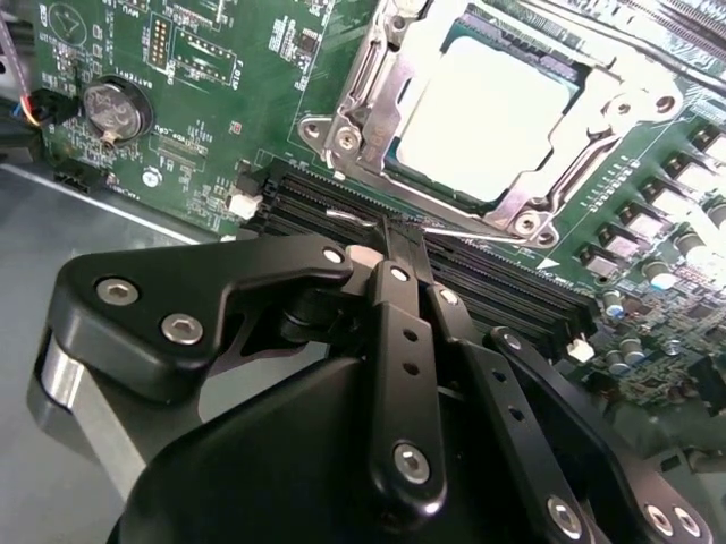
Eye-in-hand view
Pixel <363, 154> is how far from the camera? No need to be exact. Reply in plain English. I'd say 15 centimeters.
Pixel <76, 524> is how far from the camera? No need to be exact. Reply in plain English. I'd say 11 centimeters.
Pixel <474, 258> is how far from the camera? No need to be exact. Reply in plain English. I'd say 18 centimeters.
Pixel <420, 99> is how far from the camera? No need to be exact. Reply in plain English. I'd say 13 centimeters.
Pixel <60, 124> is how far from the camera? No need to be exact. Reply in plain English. I'd say 16 centimeters.
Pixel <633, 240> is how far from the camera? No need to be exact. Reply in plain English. I'd say 16 centimeters.
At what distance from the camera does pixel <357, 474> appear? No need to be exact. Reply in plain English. 6 centimeters, roughly.
